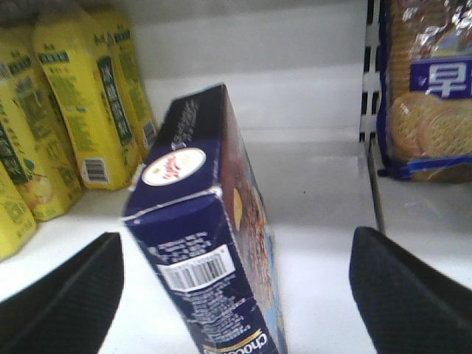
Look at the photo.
The blue-banded biscuit pack at [428, 88], left of the hand or right of it? right
How far forward of the tool tip is the blue-banded biscuit pack at [428, 88], along the tool axis? Roughly 0.21 m.
My hand camera: how far up or down to the blue-banded biscuit pack at [428, 88] from my aim? Roughly 0.02 m up.
